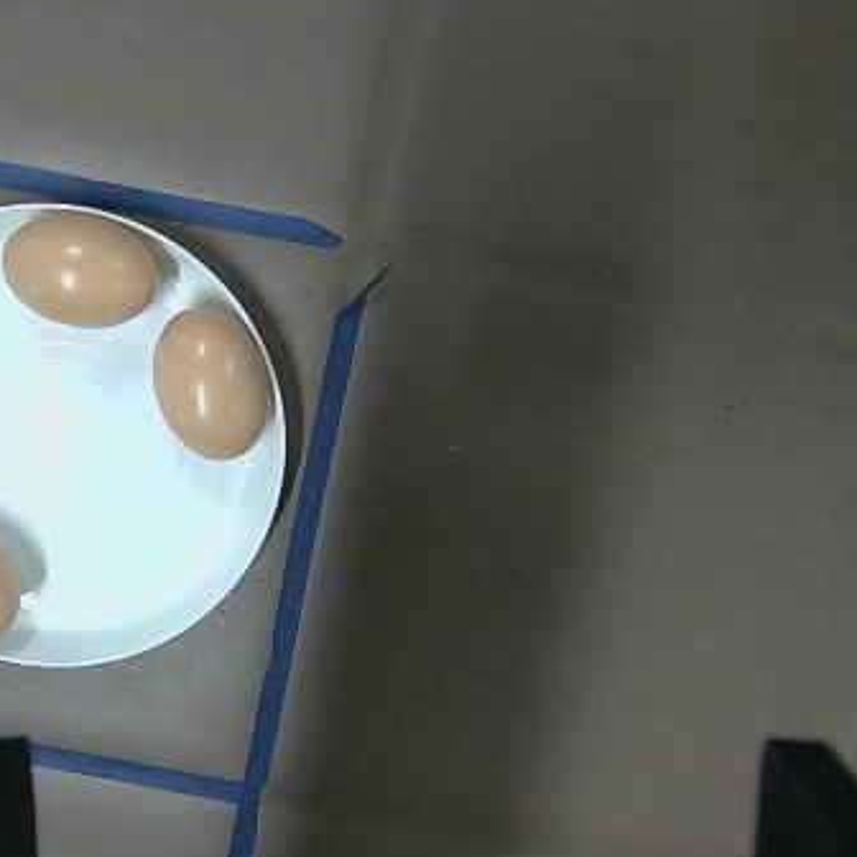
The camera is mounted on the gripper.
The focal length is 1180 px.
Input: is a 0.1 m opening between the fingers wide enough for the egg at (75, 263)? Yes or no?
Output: yes
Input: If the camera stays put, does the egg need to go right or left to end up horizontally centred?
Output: right
